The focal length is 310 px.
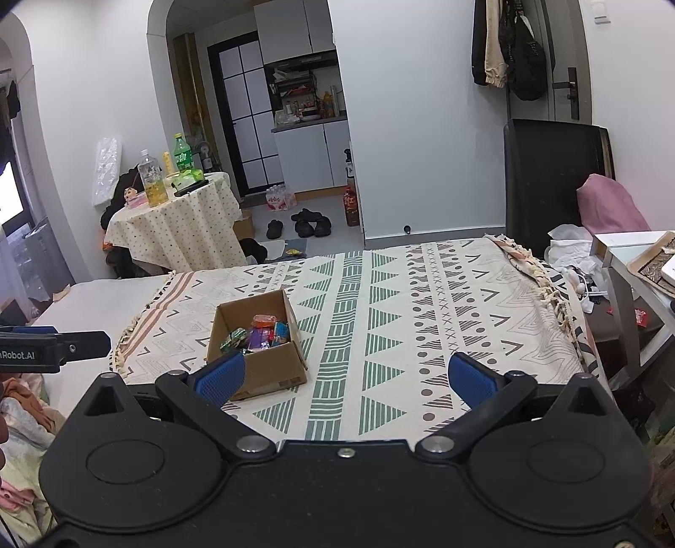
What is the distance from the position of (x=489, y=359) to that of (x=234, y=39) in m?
3.805

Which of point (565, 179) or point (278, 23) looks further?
point (278, 23)

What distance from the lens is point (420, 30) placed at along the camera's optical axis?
1.258 m

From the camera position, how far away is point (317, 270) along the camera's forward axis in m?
0.913

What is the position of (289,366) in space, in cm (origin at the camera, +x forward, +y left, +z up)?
(50.5, 9.4, -14.8)

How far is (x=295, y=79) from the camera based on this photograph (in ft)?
9.249

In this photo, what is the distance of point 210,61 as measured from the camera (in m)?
2.726

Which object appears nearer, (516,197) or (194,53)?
(516,197)

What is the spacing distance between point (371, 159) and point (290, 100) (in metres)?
1.886

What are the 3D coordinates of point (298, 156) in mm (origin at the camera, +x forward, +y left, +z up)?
(2869, 460, 1175)

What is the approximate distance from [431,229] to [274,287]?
1295 mm

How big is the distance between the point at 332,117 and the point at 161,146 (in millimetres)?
1818

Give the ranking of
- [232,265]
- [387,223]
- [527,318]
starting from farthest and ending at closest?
1. [387,223]
2. [232,265]
3. [527,318]

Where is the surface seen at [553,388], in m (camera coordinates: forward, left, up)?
(0.077, -0.064, -0.034)

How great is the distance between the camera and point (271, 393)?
0.526 m

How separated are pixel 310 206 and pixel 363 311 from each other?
2310mm

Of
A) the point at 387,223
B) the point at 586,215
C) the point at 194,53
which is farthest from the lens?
the point at 194,53

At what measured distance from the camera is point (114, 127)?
58.94 inches

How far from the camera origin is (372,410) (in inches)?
18.44

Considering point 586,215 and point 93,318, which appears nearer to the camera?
point 586,215

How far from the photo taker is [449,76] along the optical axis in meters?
1.389

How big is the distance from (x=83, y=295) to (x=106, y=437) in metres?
1.507

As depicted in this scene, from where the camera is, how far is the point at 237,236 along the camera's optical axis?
2355 millimetres
